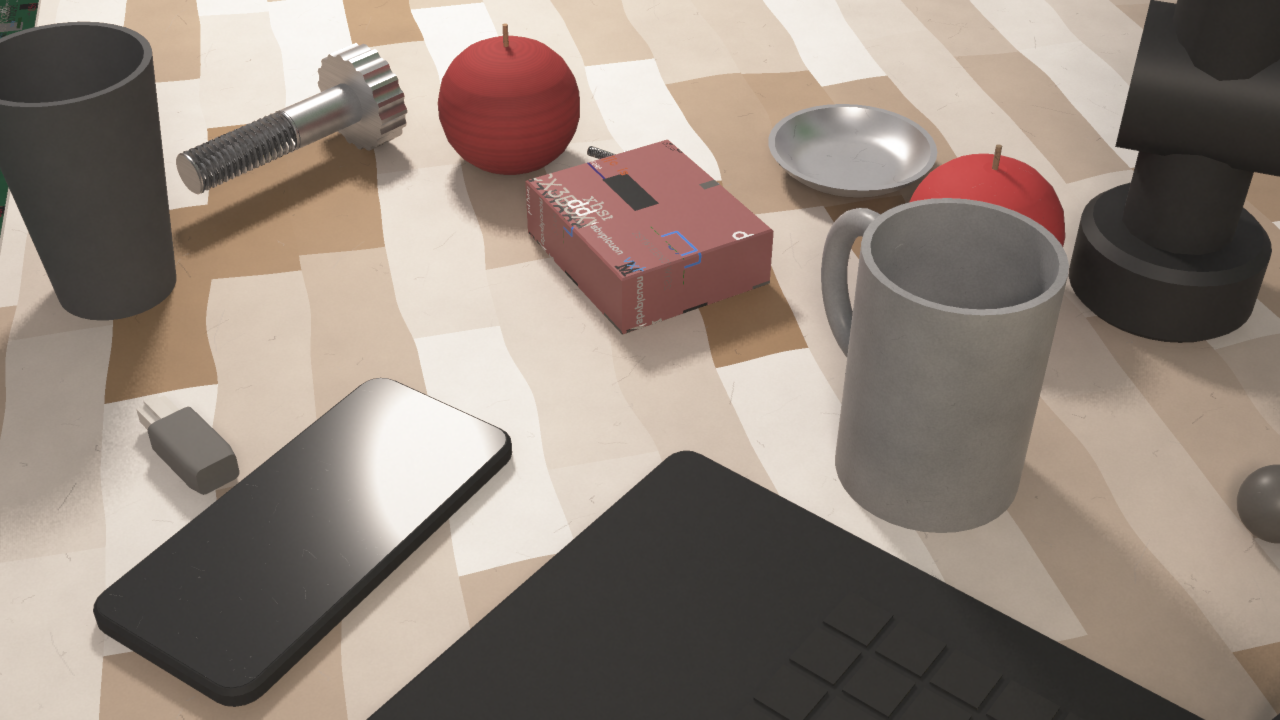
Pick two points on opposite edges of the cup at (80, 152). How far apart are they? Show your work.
True span ≈ 11.8 cm
Endpoints: (66, 22), (98, 319)
Span in the image = √((98 − 66)² + (319 − 22)²) = 299 px
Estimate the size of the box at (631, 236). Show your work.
True span ≈ 8.1 cm
Endpoints: (557, 263), (738, 200)
Span in the image = √((738 − 557)² + (263 − 200)²) = 192 px
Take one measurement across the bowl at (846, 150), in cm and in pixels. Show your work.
True span ≈ 7.7 cm
Endpoints: (770, 150), (936, 150)
Span in the image = 936 − 770 = 166 px
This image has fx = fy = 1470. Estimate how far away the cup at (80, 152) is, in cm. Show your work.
Depth = focal length × true span / span in the image = 1470 × 11.8 / 299 = 58.0 cm
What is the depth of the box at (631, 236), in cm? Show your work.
Depth = focal length × true span / span in the image = 1470 × 8.1 / 192 = 62.0 cm
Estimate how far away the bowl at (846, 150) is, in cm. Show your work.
Depth = focal length × true span / span in the image = 1470 × 7.7 / 166 = 68.2 cm
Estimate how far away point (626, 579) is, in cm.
47.4
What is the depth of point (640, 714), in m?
0.432
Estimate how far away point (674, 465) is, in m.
0.516
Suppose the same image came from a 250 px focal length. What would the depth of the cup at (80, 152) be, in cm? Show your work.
Depth = focal length × true span / span in the image = 250 × 11.8 / 299 = 9.9 cm
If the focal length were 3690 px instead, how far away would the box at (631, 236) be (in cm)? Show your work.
Depth = focal length × true span / span in the image = 3690 × 8.1 / 192 = 155.7 cm
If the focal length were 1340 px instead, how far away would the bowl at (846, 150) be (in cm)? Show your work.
Depth = focal length × true span / span in the image = 1340 × 7.7 / 166 = 62.2 cm
